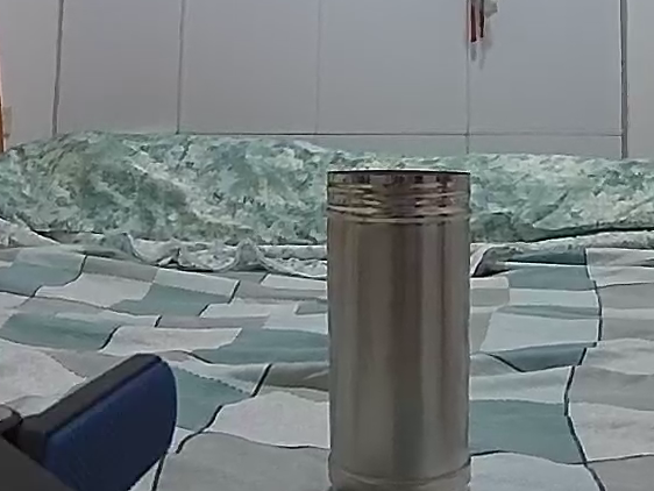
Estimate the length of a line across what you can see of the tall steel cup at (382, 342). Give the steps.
Real size ≈ 6.1 cm
Edge pixels: (328, 342), (470, 342)
Apparent size = 470 − 328 = 142 px
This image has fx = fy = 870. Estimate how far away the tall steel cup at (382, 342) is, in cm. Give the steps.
Depth = focal length × real size ÷ apparent size = 870 × 6.1 ÷ 142 = 37.4 cm
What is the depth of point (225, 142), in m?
1.47
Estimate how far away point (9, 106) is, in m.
2.29
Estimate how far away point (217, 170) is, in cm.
139.2
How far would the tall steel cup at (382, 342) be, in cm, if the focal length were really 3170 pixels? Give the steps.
Depth = focal length × real size ÷ apparent size = 3170 × 6.1 ÷ 142 = 136.2 cm
